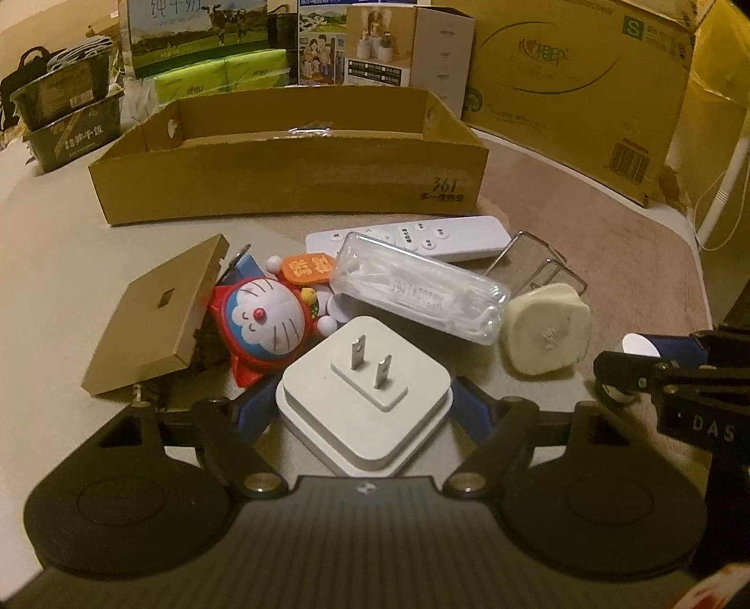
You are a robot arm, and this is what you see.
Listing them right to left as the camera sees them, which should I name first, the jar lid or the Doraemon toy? the jar lid
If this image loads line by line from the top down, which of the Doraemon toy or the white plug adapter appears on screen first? the Doraemon toy
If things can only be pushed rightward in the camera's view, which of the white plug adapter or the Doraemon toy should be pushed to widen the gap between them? the white plug adapter
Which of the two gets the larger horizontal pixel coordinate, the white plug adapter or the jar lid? the jar lid
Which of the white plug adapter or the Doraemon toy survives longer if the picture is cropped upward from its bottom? the Doraemon toy
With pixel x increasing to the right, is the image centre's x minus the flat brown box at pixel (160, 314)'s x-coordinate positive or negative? positive
